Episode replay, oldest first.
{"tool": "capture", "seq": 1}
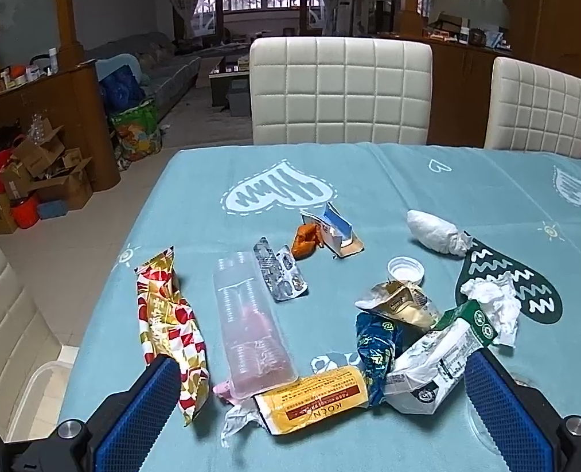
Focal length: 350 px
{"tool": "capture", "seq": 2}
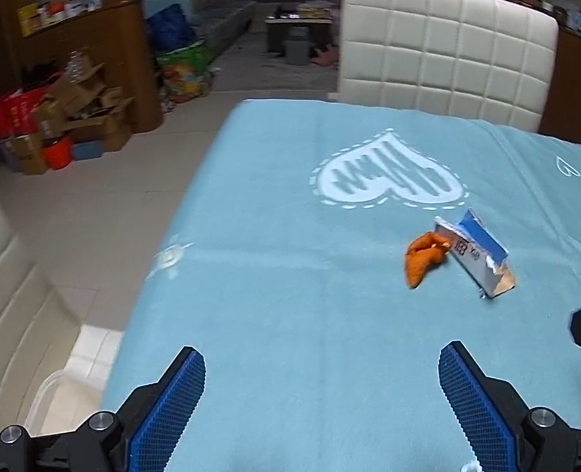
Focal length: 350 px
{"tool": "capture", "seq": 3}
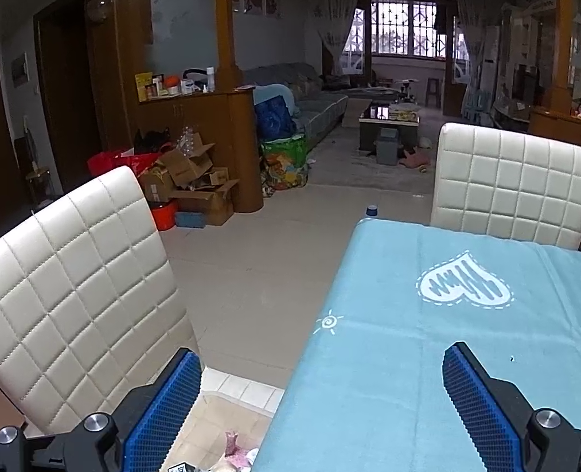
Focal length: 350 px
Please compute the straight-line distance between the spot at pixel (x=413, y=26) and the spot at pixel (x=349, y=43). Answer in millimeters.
1132
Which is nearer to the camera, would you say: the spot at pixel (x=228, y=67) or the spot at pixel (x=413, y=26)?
spot at pixel (x=228, y=67)
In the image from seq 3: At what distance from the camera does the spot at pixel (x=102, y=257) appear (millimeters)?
513
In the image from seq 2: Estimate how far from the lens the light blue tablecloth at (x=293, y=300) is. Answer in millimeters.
259
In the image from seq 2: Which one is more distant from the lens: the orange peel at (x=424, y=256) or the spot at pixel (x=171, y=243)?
spot at pixel (x=171, y=243)
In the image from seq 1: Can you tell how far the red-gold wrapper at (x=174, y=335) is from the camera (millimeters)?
310
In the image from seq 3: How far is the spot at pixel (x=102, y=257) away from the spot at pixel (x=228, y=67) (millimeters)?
1927
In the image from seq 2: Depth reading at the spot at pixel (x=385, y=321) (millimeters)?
242
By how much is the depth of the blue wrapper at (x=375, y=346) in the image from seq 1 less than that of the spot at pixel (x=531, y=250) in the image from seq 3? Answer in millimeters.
336
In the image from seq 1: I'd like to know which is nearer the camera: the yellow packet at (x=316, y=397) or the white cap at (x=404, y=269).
yellow packet
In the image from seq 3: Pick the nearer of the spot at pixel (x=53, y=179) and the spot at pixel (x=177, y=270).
spot at pixel (x=177, y=270)
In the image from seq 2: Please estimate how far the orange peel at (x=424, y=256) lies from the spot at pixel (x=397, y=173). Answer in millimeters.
134
